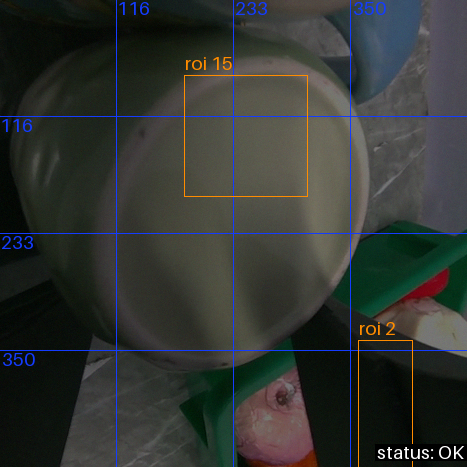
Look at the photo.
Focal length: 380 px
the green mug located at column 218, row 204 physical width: 3.2 inches
